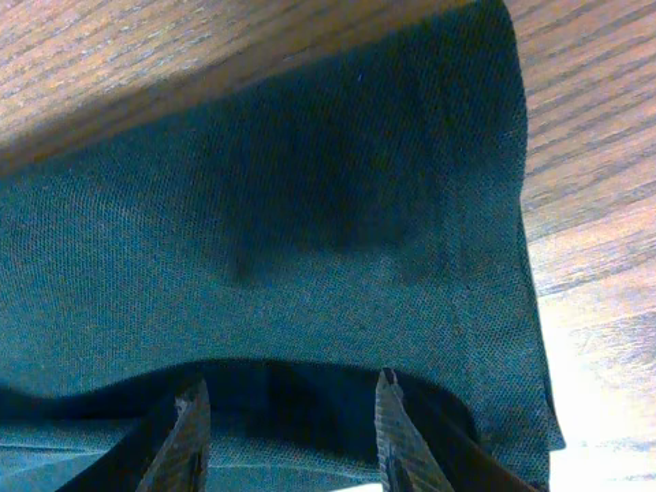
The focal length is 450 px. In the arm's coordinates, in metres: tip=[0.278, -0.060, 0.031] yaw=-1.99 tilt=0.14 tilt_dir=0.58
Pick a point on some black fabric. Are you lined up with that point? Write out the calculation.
Black fabric: pixel (286, 227)
Where the gripper would land: (305, 316)
Error right in the picture ≈ -0.005 m
Error up in the picture ≈ 0.028 m
Picture right, in the arm's axes = (cos(yaw), sin(yaw)) = (cos(-1.99), sin(-1.99)) = (-0.407, -0.913)
Picture up, in the arm's axes = (-sin(yaw), cos(yaw)) = (0.913, -0.407)
Move = error right · picture right + error up · picture up = -0.005 · (-0.407, -0.913) + 0.028 · (0.913, -0.407) = (0.028, -0.007) m
New position = tip + move = (0.278, -0.060) + (0.028, -0.007) = (0.306, -0.067) m
Distance to move = √(0.028² + (-0.007)²) = 0.029 m
Lined up (within 0.02 m)? 0.029 ≥ 0.02, so no
